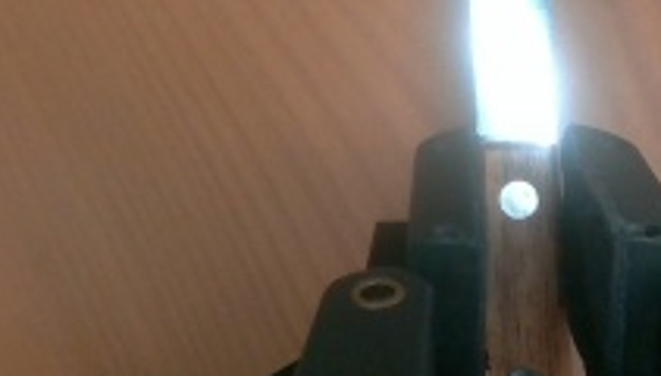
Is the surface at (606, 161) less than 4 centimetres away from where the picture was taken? no
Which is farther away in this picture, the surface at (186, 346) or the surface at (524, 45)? surface at (186, 346)
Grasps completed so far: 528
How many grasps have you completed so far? I have completed 528 grasps so far.
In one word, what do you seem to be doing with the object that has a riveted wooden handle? Gripping
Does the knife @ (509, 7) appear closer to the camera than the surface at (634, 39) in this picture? yes
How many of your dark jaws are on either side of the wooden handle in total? There are two dark jaws, one on each side.
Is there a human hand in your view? No, there is no human hand in view.
